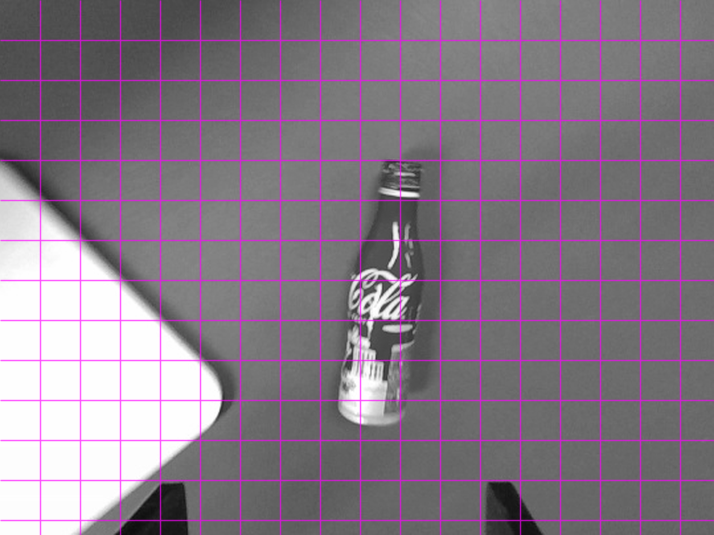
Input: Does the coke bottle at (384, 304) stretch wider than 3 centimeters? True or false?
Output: True.
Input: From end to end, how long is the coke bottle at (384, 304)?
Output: Tip to tip, the coke bottle at (384, 304) measures about 19.2 centimeters.
